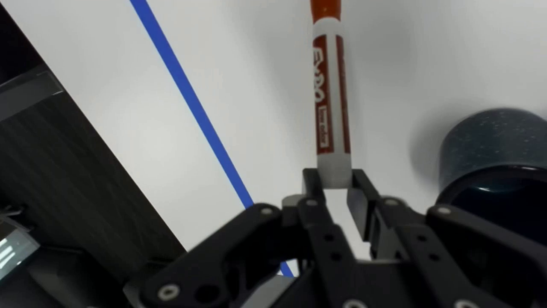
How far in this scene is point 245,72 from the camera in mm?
355

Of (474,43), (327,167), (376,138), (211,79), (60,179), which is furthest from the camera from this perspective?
(60,179)

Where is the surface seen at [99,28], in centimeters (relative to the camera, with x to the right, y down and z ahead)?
(-22.5, -16.3, 40.3)

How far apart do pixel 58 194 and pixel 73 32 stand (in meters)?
2.53

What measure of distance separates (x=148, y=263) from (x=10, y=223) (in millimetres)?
1491

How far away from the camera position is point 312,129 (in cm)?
36.5

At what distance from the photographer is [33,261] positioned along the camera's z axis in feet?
8.81

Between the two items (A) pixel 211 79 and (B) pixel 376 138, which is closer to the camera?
(B) pixel 376 138

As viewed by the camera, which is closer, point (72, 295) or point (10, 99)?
point (10, 99)

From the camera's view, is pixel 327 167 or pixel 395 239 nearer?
pixel 395 239

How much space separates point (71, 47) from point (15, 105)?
1.42 m

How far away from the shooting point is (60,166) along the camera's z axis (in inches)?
85.72

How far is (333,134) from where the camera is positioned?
0.15 meters

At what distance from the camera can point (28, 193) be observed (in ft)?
8.81

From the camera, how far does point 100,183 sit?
2091 mm

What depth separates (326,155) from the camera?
0.508ft

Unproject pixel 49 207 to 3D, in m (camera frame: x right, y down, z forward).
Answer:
(-1.935, 0.449, 2.693)

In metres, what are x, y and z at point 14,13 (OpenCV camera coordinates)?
(-0.376, -0.205, 0.452)

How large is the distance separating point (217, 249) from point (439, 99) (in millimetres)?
268

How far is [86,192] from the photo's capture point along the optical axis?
2.26 metres

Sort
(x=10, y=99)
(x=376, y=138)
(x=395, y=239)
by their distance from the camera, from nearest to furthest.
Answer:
(x=395, y=239), (x=376, y=138), (x=10, y=99)

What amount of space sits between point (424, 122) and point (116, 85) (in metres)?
0.41

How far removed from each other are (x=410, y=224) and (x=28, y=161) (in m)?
2.89
